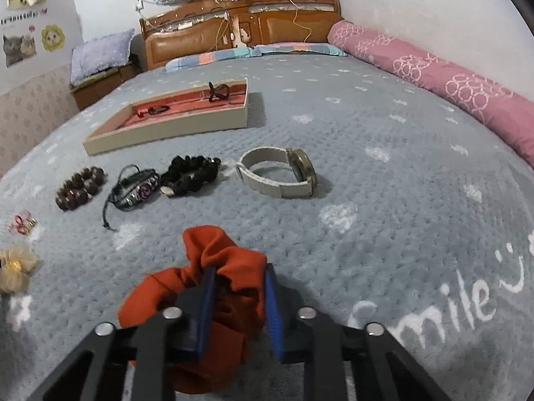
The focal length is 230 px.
depth from camera, the pillow at column 94, row 56 vs the orange scrunchie at column 238, row 317: farther
Looking at the image, the pillow at column 94, row 56 is positioned relative to the black scrunchie at column 187, row 170 in this vertical direction: up.
To place the pillow at column 94, row 56 at the black scrunchie at column 187, row 170, the robot would have to move it horizontally to the right in the image.
The horizontal direction the pillow at column 94, row 56 must move in the image to reach the white-strap watch is right.
In image terms, the vertical direction the pillow at column 94, row 56 must move to reach the white-strap watch is down.
toward the white-strap watch, the camera-relative depth direction for the orange scrunchie at column 238, row 317: farther
